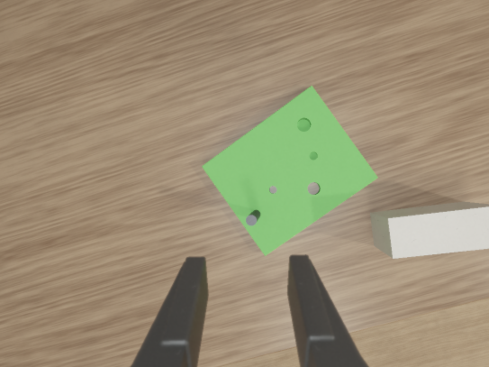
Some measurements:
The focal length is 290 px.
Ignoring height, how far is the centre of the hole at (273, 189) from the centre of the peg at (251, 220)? approx. 1.1 in
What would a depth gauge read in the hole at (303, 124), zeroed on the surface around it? approx. 0.3 in
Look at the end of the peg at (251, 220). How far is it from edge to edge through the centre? approx. 0.3 in
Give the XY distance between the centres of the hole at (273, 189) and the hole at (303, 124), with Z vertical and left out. approx. 2.5 in
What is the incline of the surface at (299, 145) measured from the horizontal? approx. 0°
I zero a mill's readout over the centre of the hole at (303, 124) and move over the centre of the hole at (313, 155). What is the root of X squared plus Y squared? approx. 1.1 in
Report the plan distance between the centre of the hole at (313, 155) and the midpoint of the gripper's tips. approx. 2.8 in
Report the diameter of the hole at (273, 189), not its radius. approx. 0.3 in
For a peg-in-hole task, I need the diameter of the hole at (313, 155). approx. 0.3 in
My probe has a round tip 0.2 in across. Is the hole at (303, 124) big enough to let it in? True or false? true
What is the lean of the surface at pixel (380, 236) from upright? approx. 0°
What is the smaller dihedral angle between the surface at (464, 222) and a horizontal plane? approx. 0°
